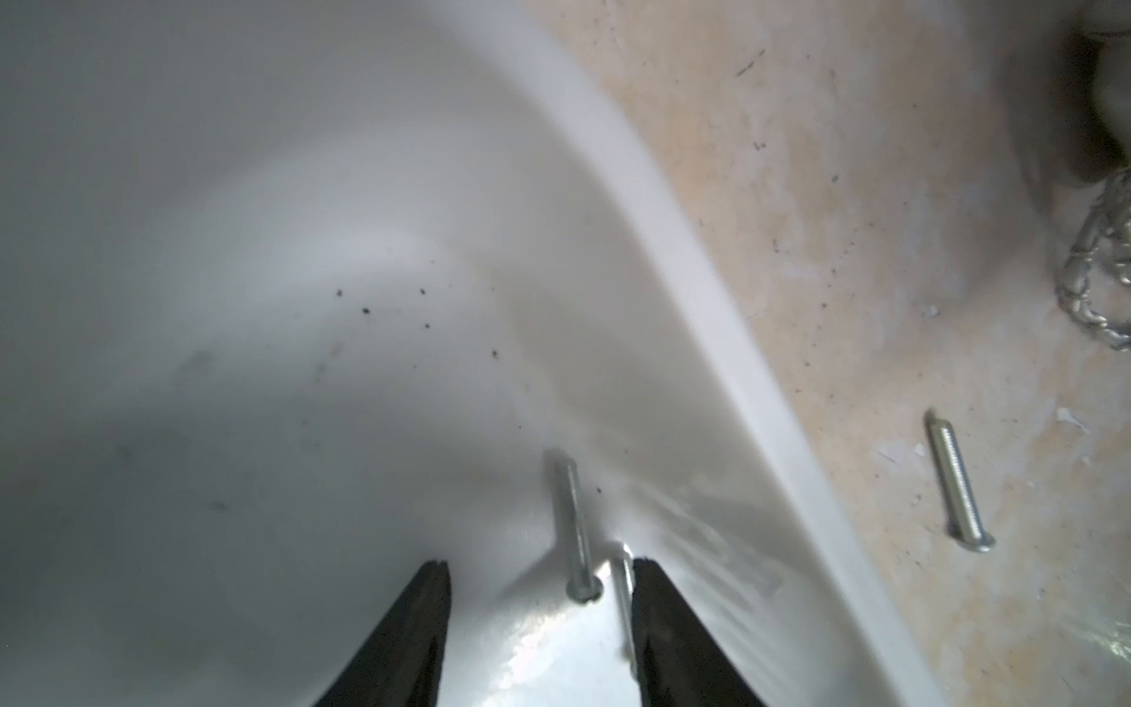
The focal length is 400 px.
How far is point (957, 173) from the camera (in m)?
0.129
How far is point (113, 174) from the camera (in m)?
0.081
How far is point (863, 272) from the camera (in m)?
0.122
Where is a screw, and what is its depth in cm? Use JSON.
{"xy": [972, 536], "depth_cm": 13.4}
